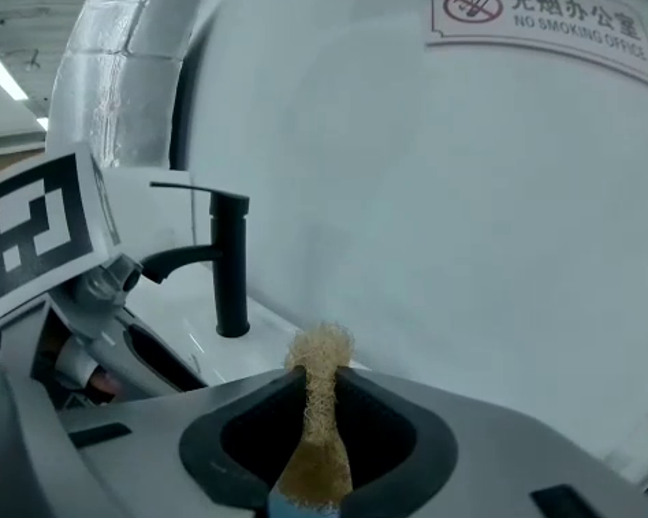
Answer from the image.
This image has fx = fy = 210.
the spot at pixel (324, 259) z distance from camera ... 0.27m
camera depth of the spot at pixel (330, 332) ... 0.11m
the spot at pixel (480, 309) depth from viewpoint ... 0.16m
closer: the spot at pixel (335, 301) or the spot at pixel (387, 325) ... the spot at pixel (387, 325)
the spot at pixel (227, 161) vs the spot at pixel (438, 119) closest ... the spot at pixel (438, 119)
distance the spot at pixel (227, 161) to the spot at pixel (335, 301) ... 0.35m
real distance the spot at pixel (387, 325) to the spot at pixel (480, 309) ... 0.10m
